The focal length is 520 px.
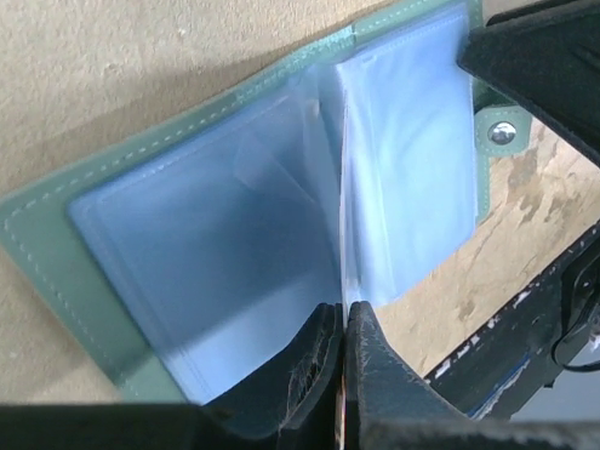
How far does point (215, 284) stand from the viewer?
0.156 meters

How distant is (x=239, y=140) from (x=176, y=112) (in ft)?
0.055

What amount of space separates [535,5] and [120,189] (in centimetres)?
13.6

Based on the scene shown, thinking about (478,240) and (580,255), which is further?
(580,255)

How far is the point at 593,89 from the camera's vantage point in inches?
5.71

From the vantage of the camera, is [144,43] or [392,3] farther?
[392,3]

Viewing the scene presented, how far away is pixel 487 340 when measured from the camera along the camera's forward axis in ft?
0.941

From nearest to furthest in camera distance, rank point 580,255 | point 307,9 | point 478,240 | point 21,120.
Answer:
1. point 21,120
2. point 307,9
3. point 478,240
4. point 580,255

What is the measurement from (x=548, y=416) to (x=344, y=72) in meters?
0.378

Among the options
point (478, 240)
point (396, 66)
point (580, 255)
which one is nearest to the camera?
point (396, 66)

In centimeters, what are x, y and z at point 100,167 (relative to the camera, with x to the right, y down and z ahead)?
(-4.4, -1.3, 12.4)

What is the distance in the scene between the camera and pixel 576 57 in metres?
0.145

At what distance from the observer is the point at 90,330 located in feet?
0.459

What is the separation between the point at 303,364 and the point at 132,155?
0.065 m

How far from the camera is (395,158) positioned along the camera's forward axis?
0.177 m

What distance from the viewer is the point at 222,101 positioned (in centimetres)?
13.1

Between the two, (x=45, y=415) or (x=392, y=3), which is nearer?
(x=45, y=415)

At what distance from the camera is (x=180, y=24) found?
0.402ft

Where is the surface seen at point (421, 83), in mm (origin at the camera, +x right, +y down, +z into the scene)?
(40, -47, 168)

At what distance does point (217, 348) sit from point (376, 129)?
0.085 meters

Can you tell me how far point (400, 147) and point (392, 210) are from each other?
2.4 centimetres

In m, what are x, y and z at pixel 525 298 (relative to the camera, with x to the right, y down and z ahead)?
(0.135, 0.044, 0.296)

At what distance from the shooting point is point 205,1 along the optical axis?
0.405 ft
